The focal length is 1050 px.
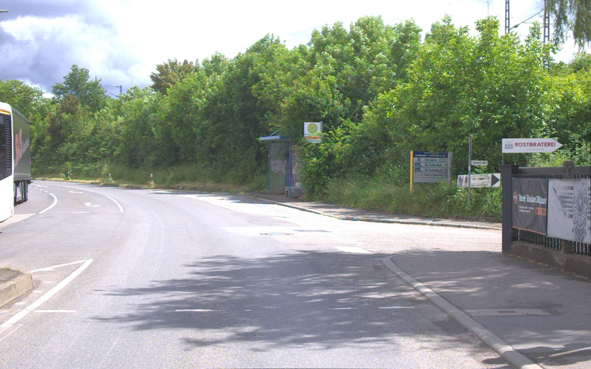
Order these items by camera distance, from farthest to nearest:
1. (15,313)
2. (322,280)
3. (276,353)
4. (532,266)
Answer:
(532,266)
(322,280)
(15,313)
(276,353)

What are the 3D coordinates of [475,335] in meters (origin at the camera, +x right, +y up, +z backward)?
(1.60, -1.36, -9.30)

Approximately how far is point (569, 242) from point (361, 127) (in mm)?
29384

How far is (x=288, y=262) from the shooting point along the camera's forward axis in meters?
16.5

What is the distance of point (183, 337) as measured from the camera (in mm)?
9264

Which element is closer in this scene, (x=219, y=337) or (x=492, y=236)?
(x=219, y=337)

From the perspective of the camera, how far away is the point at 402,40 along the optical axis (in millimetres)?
42293

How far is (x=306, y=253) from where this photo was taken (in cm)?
1836

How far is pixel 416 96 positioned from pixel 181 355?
2936 cm

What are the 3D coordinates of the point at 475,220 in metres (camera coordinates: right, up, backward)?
(5.71, -1.25, -33.12)

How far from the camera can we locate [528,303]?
1105cm

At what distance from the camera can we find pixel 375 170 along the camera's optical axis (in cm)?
4273

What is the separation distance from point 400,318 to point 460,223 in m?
21.9

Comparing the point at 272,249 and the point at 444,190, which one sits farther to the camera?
the point at 444,190

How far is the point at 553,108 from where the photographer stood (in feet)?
118

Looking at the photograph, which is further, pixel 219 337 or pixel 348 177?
pixel 348 177

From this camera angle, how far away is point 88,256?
17.7 m

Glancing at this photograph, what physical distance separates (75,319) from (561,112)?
2797 centimetres

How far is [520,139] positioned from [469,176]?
88.5 inches

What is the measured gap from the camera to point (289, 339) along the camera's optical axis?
9.16m

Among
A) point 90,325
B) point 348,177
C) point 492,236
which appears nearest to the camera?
point 90,325

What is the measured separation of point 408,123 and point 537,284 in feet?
91.3

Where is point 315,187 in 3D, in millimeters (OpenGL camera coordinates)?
(955, -290, -45745)
